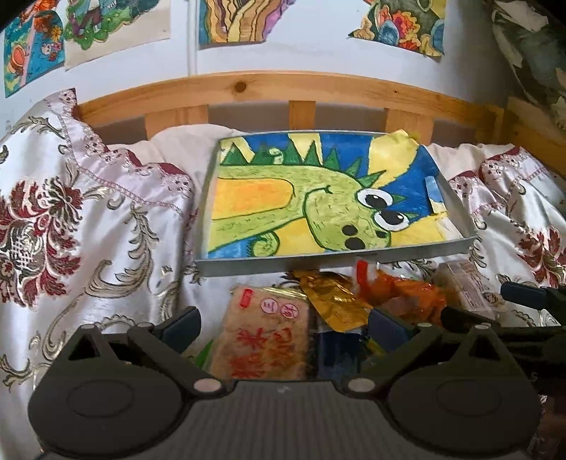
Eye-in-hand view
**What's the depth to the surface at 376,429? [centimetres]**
Around 4.2 cm

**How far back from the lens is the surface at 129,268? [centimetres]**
Around 22.7 cm

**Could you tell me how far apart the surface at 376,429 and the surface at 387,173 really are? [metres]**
Around 0.426 m

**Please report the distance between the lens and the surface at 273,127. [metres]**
Around 0.441 m

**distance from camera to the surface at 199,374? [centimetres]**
Around 6.3 cm

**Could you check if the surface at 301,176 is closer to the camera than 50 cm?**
Yes

